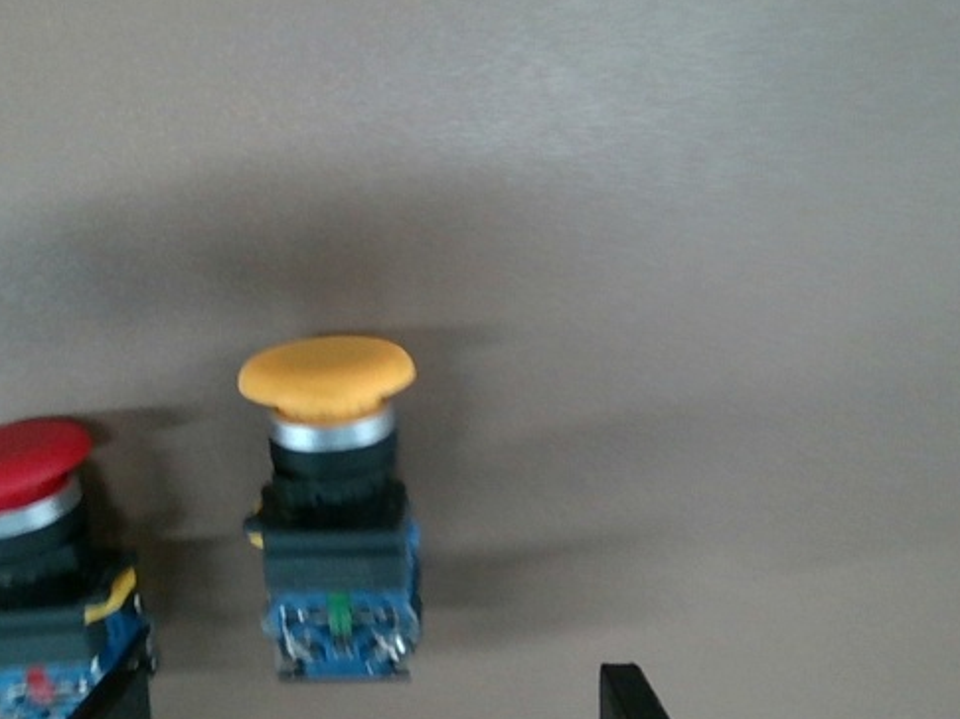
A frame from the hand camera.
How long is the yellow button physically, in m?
0.039 metres
